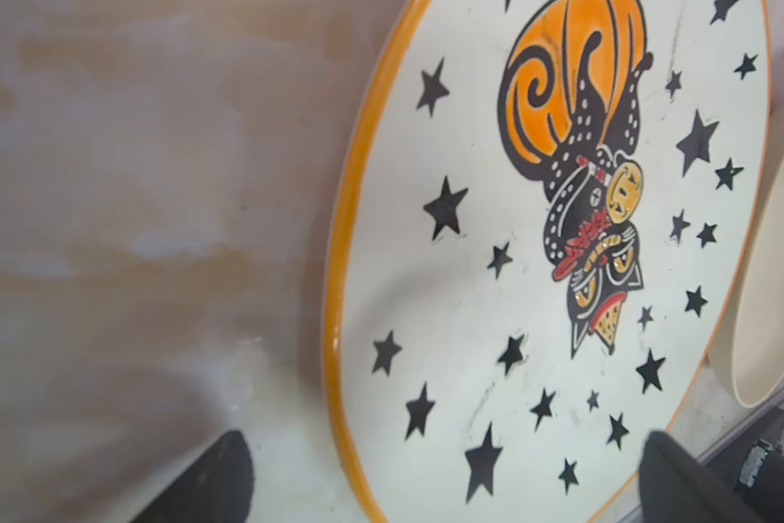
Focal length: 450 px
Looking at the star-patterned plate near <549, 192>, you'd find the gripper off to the left in this shot.
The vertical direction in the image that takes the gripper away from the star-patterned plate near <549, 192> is down.
